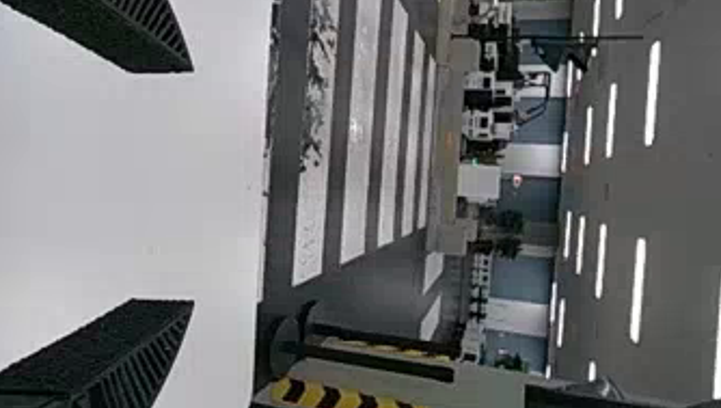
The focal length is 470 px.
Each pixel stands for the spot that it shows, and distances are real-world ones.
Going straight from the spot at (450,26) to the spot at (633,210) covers 138.4 inches.
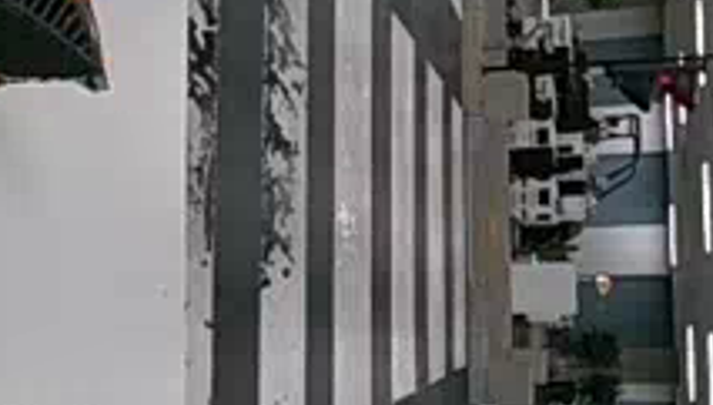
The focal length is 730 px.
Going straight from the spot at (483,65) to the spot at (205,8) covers 193.3 inches.
